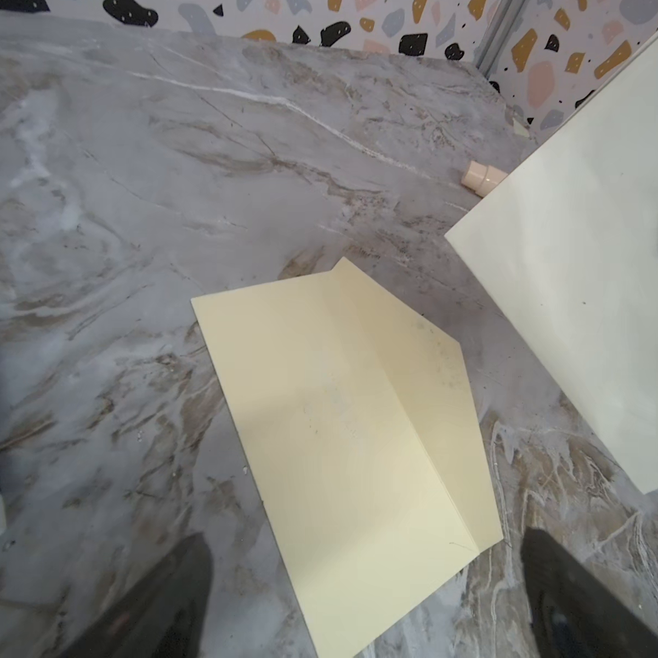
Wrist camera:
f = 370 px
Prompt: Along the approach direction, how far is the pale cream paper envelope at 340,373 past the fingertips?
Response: 0.164 metres

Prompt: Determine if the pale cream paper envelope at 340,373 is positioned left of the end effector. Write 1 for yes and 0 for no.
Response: 1

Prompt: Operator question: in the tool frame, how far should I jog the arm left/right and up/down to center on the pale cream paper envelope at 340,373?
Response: 0.017 metres to the left and 0.045 metres down

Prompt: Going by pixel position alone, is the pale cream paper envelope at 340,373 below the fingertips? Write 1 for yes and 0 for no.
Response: 0

